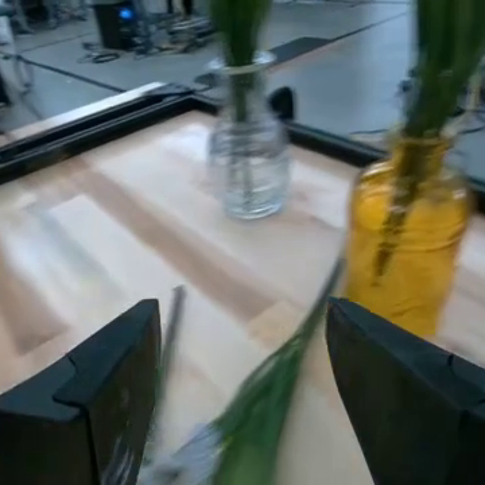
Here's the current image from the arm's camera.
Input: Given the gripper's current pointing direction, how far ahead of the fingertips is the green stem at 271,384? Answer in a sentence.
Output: Projected onto the approach axis, the distance from the fingertips to the green stem at 271,384 comes to 11.7 cm.
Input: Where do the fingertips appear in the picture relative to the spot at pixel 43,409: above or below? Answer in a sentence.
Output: In the picture, the fingertips are above the spot at pixel 43,409.
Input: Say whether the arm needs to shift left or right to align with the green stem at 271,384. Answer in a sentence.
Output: Horizontally, the green stem at 271,384 is offset from the gripper to the right.
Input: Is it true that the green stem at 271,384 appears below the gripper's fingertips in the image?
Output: Yes.
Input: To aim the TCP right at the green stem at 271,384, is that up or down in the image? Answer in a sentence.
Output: Judging by the wrist camera, the tool tip reaches alignment with the green stem at 271,384 by moving down.
